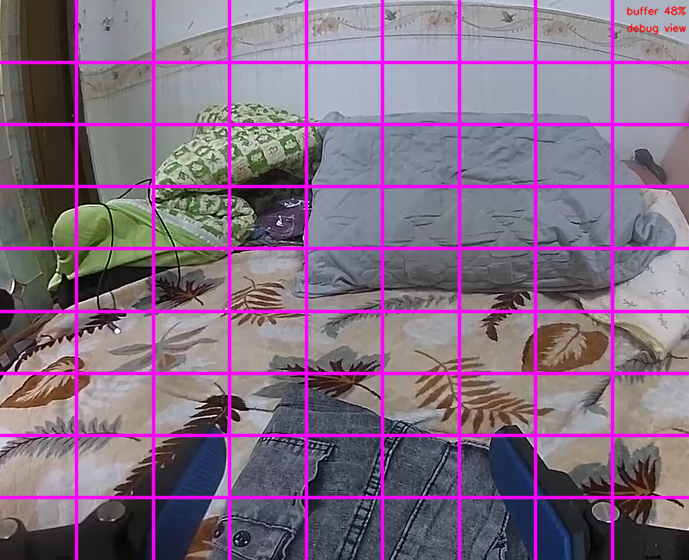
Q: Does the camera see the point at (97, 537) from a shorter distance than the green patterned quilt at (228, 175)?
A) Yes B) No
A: A) Yes
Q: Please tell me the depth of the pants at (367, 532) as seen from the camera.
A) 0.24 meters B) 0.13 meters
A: A) 0.24 meters
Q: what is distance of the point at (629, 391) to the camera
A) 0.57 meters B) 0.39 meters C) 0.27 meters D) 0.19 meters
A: B) 0.39 meters
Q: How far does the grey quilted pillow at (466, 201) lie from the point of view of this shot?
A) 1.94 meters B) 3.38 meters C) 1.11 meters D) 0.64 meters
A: D) 0.64 meters
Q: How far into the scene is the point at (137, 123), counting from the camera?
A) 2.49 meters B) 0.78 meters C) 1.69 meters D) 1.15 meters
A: D) 1.15 meters
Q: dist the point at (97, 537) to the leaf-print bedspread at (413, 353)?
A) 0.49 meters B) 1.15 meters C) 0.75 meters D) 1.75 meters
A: A) 0.49 meters
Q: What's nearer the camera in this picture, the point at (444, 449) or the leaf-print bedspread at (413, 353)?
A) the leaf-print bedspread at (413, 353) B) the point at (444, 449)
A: B) the point at (444, 449)
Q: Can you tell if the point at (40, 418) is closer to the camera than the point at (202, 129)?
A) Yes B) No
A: A) Yes
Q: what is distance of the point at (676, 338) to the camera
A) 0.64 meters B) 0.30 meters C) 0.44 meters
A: C) 0.44 meters
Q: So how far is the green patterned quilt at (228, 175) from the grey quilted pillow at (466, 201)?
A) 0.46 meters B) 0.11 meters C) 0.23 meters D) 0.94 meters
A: A) 0.46 meters
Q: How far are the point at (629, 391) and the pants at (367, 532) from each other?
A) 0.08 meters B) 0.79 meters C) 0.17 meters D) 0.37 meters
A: D) 0.37 meters
